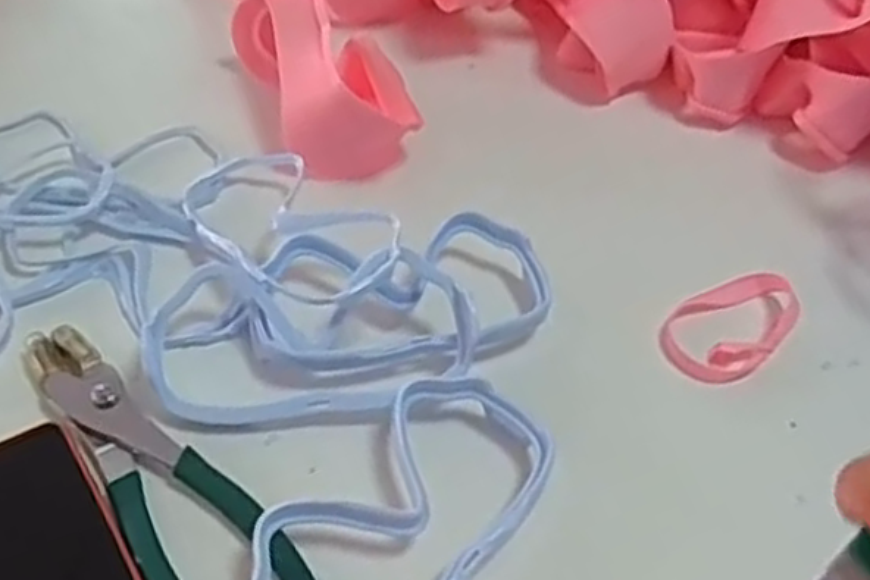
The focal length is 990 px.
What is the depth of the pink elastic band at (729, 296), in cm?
51.5
